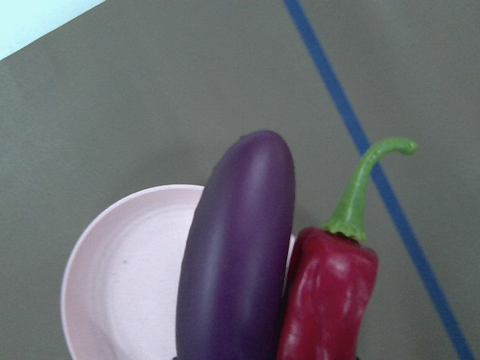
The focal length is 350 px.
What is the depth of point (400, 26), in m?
0.252
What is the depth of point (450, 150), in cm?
24.9
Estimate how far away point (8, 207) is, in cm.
29.2
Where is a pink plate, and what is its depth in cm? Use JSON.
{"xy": [118, 286], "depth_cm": 28.2}
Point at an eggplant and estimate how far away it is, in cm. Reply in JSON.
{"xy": [234, 262], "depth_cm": 12.2}
